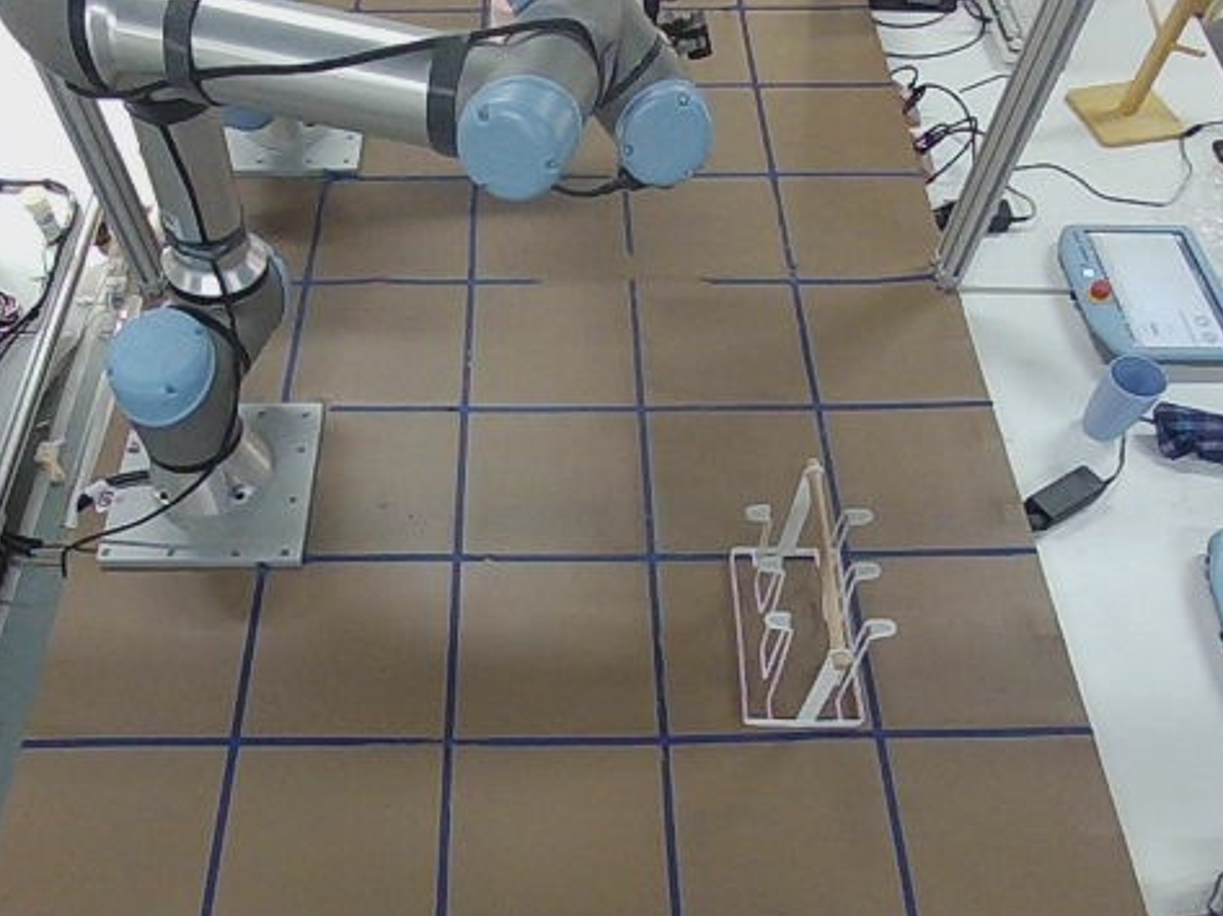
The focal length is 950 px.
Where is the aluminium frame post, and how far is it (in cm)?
(1053, 47), 110.3 cm
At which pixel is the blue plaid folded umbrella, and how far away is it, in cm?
(1180, 430), 133.1 cm
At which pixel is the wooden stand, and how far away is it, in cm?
(1115, 112), 171.4 cm
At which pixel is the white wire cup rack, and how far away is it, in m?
(802, 643), 1.113 m
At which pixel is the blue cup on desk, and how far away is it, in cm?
(1131, 384), 130.3 cm
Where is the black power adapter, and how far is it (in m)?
(1071, 490), 1.291 m
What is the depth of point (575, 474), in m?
1.244
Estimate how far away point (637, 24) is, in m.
0.712
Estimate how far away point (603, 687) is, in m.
1.091
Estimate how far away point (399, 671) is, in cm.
110.6
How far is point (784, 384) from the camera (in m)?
1.312
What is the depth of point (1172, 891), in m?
1.051
